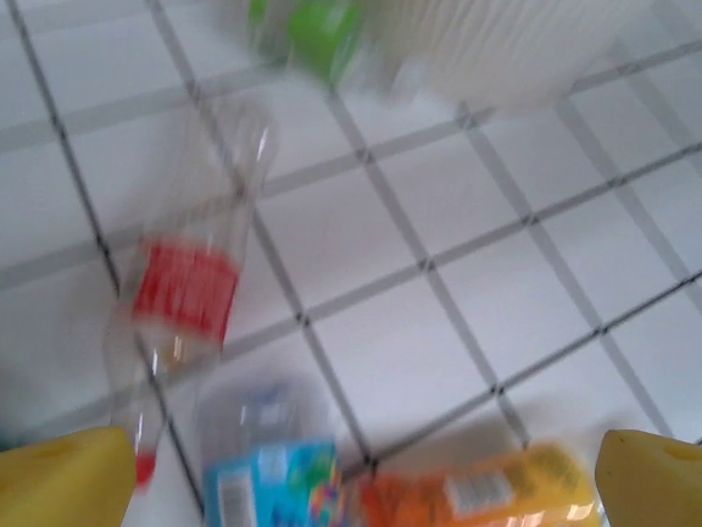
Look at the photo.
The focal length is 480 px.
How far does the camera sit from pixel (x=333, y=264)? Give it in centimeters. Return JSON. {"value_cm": 34.2}
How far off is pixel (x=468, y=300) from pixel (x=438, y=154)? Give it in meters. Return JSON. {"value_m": 0.125}
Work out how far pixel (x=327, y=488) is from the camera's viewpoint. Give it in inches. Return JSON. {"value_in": 9.0}
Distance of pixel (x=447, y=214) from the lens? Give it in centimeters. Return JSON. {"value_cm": 37.4}
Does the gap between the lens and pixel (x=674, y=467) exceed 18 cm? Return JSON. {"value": false}
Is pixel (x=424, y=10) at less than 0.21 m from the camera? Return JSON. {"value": false}
